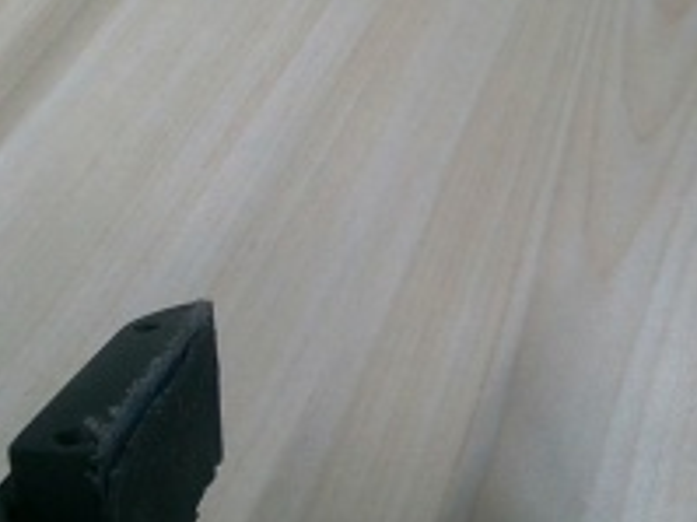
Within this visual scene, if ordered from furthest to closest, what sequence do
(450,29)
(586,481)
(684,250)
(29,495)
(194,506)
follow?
1. (450,29)
2. (684,250)
3. (586,481)
4. (194,506)
5. (29,495)

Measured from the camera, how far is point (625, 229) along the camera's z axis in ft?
0.524

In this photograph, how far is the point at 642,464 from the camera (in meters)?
0.134

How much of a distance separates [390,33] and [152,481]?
5.26 inches

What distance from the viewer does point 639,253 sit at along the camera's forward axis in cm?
15.7

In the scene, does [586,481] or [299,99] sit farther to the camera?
[299,99]

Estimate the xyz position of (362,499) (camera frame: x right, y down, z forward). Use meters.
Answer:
(0.003, 0.041, 0.127)

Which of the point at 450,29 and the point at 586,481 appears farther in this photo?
the point at 450,29

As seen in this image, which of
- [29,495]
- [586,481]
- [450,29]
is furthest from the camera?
[450,29]

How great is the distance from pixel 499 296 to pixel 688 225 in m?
0.048

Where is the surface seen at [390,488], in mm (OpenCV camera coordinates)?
(7, 39, 129)

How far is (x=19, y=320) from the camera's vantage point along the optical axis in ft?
0.453

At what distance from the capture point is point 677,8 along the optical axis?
7.68 inches

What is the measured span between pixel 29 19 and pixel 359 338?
0.333ft

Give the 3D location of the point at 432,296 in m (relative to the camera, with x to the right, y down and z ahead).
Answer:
(0.017, 0.007, 0.148)

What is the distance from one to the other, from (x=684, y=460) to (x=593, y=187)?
61mm

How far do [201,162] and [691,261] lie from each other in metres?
0.104

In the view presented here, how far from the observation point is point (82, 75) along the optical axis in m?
0.166

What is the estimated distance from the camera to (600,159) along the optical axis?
0.168 meters

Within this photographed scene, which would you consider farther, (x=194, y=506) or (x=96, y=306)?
(x=96, y=306)

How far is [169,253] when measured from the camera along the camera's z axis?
147 mm

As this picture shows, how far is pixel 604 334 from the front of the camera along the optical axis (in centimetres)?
14.7

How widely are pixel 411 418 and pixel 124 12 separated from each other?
0.111 meters
